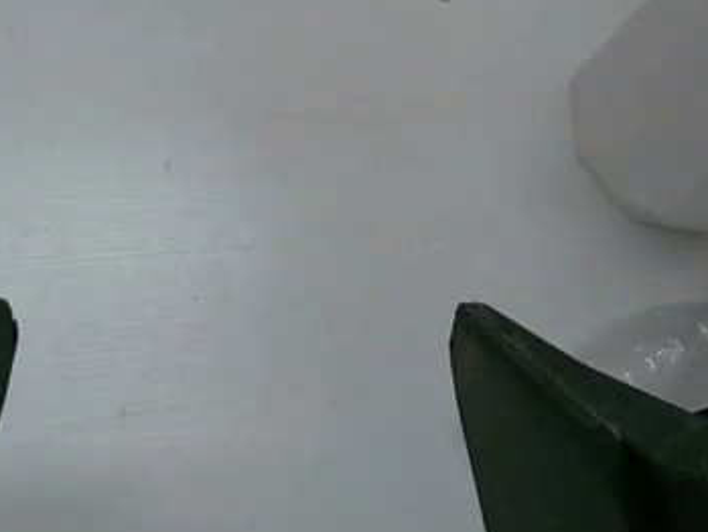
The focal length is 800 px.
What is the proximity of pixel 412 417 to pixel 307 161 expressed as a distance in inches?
6.86

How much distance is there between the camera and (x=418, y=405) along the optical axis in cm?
50.3

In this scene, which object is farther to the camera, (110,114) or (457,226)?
(457,226)

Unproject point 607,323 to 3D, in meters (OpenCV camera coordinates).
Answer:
(0.171, 0.039, 0.570)

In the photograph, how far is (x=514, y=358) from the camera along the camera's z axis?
117 mm

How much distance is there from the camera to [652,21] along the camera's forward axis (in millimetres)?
505

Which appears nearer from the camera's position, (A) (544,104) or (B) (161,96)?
(B) (161,96)

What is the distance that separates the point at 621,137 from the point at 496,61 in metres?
0.111

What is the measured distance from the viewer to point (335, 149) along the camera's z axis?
20.78 inches

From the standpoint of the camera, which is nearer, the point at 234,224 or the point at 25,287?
the point at 25,287

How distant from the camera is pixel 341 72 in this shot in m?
0.545

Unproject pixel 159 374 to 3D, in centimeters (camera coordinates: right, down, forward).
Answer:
(-11.2, 6.2, 45.0)

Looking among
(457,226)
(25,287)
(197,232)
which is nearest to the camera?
(25,287)

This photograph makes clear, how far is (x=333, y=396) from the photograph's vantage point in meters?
0.485

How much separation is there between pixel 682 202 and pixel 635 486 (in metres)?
0.501

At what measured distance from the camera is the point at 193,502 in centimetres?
44.0

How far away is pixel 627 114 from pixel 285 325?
257 millimetres

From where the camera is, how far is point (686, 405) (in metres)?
0.575

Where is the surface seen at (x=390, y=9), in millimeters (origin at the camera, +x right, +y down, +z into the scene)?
(26, -185, 573)

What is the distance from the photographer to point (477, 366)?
13.6cm

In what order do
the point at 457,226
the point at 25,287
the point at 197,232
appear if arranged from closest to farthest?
the point at 25,287, the point at 197,232, the point at 457,226

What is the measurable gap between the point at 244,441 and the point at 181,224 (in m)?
0.134

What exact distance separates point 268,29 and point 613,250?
0.943ft
